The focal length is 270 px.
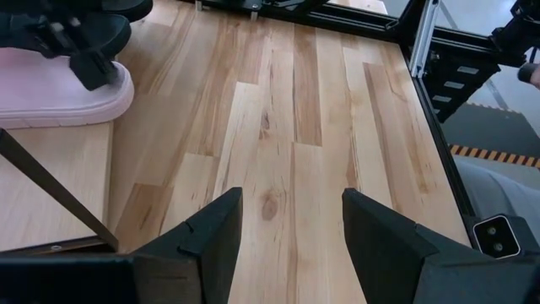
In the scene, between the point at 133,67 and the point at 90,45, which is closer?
the point at 90,45

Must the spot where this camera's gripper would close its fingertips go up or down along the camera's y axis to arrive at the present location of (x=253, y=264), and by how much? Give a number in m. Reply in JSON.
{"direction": "down", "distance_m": 0.093}

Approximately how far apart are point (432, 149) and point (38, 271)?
468 mm

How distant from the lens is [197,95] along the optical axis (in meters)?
0.398

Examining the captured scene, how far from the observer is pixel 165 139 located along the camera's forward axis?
0.344 metres

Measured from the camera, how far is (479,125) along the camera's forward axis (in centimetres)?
181.6

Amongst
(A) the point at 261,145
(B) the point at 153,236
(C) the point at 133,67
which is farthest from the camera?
(C) the point at 133,67

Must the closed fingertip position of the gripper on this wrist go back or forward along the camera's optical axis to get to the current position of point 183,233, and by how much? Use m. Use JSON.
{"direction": "back", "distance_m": 0.042}

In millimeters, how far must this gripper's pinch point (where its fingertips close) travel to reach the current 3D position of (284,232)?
204

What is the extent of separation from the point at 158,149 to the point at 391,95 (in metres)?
0.384

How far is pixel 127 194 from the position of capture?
0.296 metres

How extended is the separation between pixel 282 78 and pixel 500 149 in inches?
75.15

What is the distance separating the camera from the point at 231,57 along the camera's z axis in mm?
461

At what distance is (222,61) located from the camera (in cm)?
45.2

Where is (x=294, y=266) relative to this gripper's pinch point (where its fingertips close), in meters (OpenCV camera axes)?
(0.014, 0.097, 0.173)

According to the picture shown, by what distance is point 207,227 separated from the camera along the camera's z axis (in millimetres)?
71

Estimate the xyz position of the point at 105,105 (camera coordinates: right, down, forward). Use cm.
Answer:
(-17.2, -5.0, 28.0)

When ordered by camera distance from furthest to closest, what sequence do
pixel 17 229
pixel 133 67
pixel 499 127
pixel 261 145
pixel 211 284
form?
1. pixel 499 127
2. pixel 133 67
3. pixel 261 145
4. pixel 17 229
5. pixel 211 284

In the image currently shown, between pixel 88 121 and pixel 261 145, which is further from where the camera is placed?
pixel 261 145

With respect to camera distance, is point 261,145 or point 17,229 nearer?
point 17,229

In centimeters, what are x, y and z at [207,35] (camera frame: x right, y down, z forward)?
(-11.5, -21.3, 48.6)

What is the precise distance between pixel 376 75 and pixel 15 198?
0.524 m

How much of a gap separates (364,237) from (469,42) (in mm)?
707

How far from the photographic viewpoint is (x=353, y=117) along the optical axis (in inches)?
16.71

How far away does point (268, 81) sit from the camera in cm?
44.1

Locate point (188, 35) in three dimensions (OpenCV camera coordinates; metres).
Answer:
(-0.146, -0.209, 0.477)

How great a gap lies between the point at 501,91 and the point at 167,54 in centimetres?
265.2
